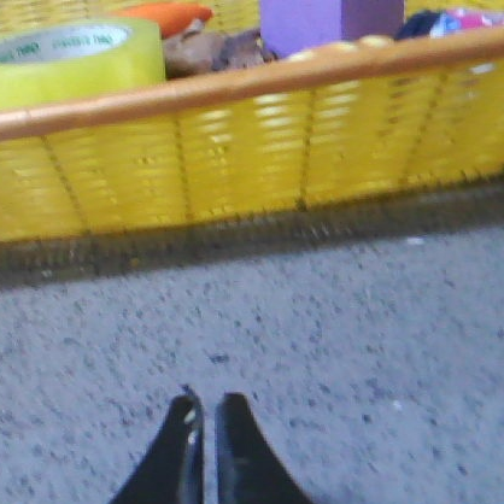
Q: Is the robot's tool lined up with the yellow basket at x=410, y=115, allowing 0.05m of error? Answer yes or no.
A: no
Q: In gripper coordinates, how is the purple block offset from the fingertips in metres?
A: right: 0.059, up: 0.087 and forward: 0.274
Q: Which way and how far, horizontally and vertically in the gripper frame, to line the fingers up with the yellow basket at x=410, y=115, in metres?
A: right: 0.074 and up: 0.051
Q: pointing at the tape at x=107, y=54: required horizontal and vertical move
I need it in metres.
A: left: 0.043 and up: 0.071
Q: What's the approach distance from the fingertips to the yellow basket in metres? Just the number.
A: 0.114
